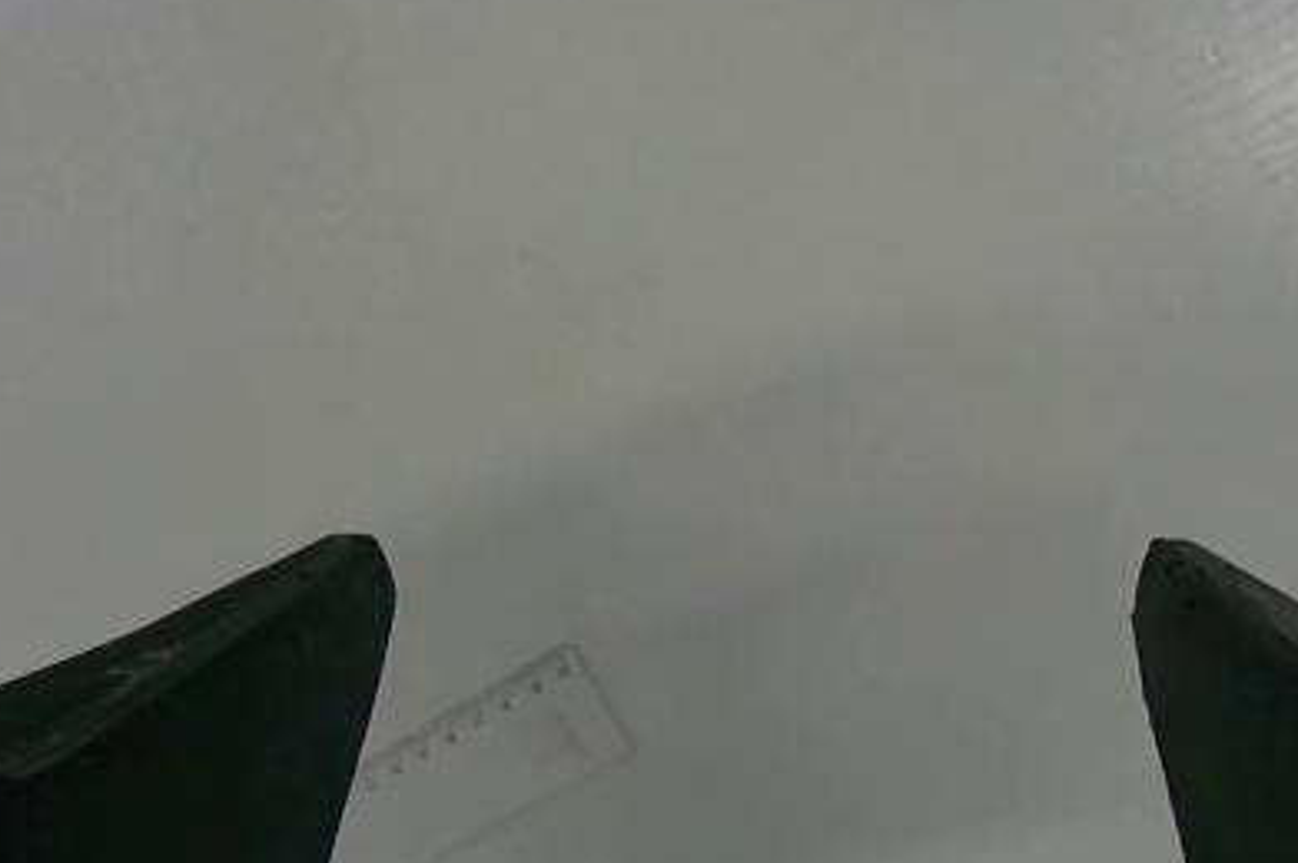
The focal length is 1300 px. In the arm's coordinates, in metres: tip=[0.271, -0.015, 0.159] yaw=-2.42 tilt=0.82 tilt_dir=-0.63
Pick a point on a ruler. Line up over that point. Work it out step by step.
Ruler: at (542, 731)
Spot straight below the gripper: (945, 425)
Offset right in the picture ~ -0.107 m
Offset up in the picture ~ -0.083 m
Picture right, in the arm's axes = (cos(yaw), sin(yaw)) = (cos(-2.42), sin(-2.42)) = (-0.751, -0.661)
Picture up, in the arm's axes = (-sin(yaw), cos(yaw)) = (0.661, -0.751)
Move = offset right * picture right + offset up * picture up = -0.107 * (-0.751, -0.661) + (-0.083) * (0.661, -0.751) = (0.025, 0.133) m
Goal = tip + move = (0.271, -0.015) + (0.025, 0.133) = (0.296, 0.118) m
Length of the move = sqrt(0.025**2 + 0.133**2) = 0.135 m
Lined up already (within 0.02 m)? 0.135 >= 0.02, so no
